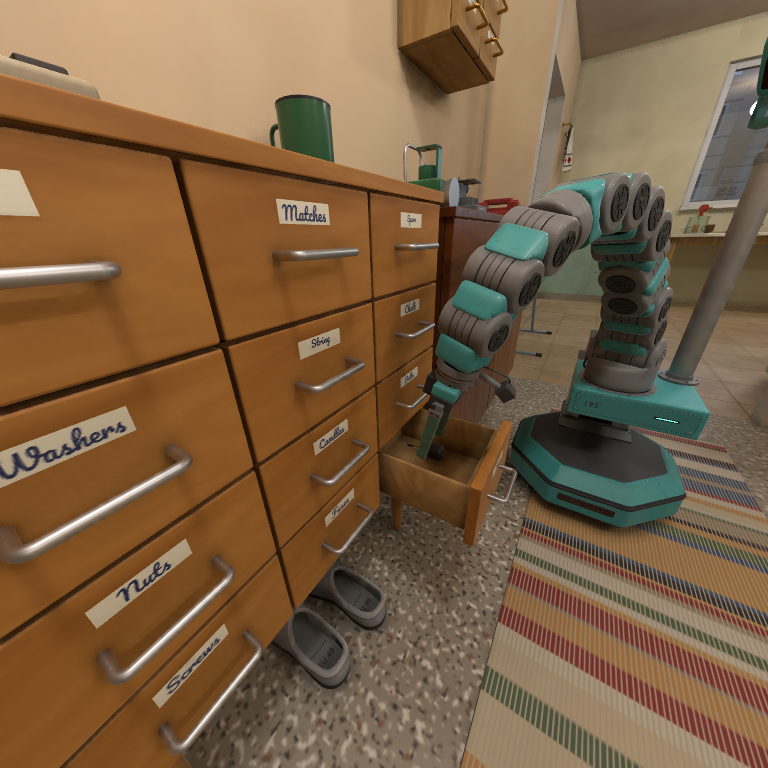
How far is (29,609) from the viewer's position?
19.1 centimetres

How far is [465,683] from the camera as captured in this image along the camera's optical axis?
59.0 cm

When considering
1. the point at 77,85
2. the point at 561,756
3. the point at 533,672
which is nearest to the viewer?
the point at 77,85

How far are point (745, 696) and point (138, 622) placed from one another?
100.5cm

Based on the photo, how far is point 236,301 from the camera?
263 millimetres

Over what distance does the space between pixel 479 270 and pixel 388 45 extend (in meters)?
0.83

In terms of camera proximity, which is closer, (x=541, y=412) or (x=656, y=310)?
(x=656, y=310)

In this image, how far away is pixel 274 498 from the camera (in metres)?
0.35

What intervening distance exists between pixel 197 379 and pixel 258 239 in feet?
0.43

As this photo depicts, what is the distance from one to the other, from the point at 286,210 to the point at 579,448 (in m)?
1.06

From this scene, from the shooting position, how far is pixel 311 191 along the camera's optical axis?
1.000ft

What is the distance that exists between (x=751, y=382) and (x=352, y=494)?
2473 millimetres

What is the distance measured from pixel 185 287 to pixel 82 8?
438 millimetres

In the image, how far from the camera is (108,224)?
184 millimetres

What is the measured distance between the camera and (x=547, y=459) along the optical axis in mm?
944

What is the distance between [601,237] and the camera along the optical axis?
53.6 centimetres

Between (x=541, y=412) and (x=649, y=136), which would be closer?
(x=541, y=412)

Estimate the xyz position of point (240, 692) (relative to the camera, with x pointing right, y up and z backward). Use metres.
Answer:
(-0.278, -0.598, -0.586)

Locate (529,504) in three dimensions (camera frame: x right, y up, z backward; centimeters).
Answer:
(46.9, -38.8, -97.4)

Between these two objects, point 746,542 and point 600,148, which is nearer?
point 746,542

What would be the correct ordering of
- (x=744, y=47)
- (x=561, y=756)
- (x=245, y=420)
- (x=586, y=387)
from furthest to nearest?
(x=744, y=47), (x=586, y=387), (x=561, y=756), (x=245, y=420)

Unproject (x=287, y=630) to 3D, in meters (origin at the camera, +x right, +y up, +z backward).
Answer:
(-0.197, -0.503, -0.617)

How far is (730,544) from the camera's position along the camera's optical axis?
83.4 cm
